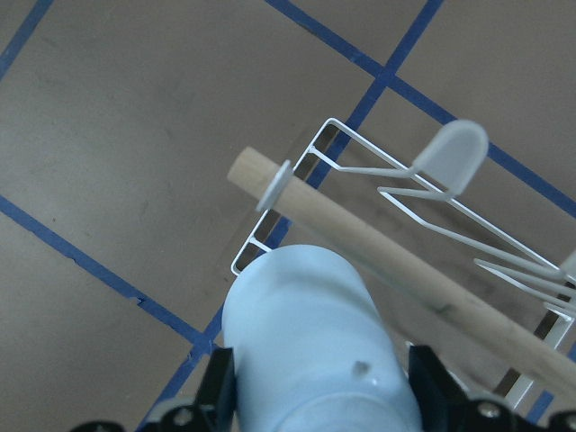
Checking: how far is the surface at <350, 199> from my camera right now?
30.9 cm

At what distance from the camera does the surface at <52, 101> appear?
30.7 cm

Am I right that the surface at <546, 22> is closer to the camera than the surface at <327, 257>, or not?
No

Say how far the surface at <546, 22> is from the surface at <394, 319>.
24.7 cm

What's the length of the vector from the surface at <256, 25> to the surface at <52, 101>?
15.9 cm

Checking: how far is the surface at <187, 76> from my camera right now?
30.7 cm

please estimate depth for the surface at <394, 319>
31.1 cm

distance the surface at <327, 257> and the surface at <350, 199>
13.0 cm

